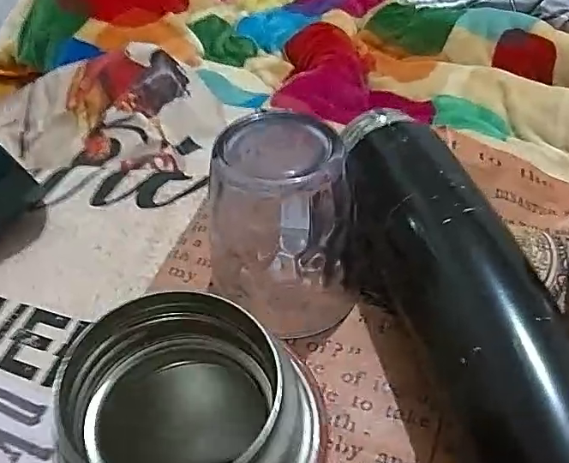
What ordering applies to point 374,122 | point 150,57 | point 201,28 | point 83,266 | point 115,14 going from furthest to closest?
point 201,28 → point 115,14 → point 150,57 → point 83,266 → point 374,122

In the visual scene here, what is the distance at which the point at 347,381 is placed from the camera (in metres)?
0.226

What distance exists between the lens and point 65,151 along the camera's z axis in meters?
0.509

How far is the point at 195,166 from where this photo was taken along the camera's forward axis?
460 mm

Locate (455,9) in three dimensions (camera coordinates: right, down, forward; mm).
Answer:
(248, -324, 687)

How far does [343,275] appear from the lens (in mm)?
243

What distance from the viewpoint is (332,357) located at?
9.21 inches

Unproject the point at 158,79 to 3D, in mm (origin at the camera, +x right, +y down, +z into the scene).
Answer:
(-116, -150, 489)

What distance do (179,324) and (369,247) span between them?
15.1cm

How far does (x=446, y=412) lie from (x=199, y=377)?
0.122 m

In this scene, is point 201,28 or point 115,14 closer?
point 115,14

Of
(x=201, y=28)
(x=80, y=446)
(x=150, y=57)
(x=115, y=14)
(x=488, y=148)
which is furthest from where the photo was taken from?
(x=201, y=28)

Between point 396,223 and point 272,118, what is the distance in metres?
0.068

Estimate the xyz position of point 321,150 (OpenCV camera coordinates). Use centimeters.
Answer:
(1.5, -3.2, 21.0)

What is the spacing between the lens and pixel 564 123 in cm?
51.2

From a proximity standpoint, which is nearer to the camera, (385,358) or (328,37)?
(385,358)

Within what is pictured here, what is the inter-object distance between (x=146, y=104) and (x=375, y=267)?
0.320 meters

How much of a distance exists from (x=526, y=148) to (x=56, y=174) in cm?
43.5

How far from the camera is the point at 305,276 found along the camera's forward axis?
22.8 cm

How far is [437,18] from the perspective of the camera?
67.3 cm

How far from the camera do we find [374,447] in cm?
20.3

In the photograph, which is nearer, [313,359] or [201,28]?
[313,359]

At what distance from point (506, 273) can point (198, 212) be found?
17.8cm
